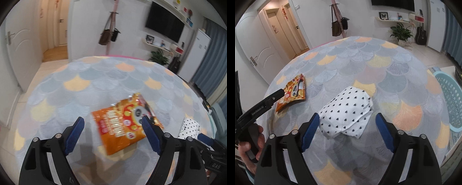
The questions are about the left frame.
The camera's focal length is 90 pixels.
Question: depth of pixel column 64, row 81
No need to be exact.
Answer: 18cm.

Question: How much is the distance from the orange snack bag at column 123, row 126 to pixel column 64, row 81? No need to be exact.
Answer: 16cm.

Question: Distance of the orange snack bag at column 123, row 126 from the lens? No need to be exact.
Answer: 13cm.

